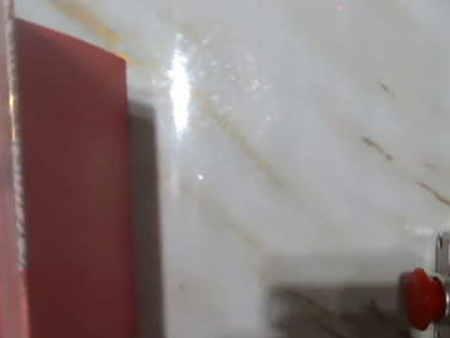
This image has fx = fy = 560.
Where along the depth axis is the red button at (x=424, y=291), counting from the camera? Approx. 0.309m
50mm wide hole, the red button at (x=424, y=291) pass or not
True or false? True
